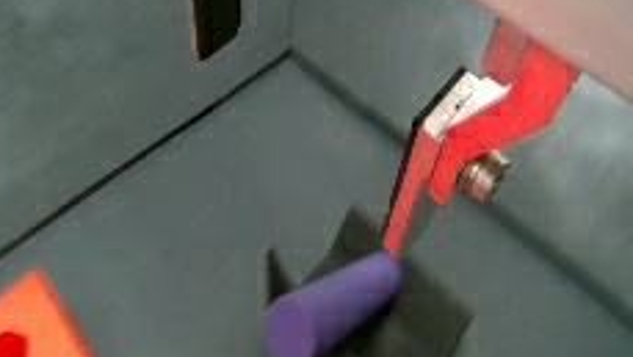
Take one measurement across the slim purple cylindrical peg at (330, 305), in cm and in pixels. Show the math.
Real size ~ 3.8 cm
Edge pixels: (313, 283), (351, 330)
Size in the image = sqrt((351 - 313)**2 + (330 - 283)**2) = 60 px
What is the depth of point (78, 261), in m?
0.401
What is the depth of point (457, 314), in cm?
33.2
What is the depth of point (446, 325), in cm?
33.6
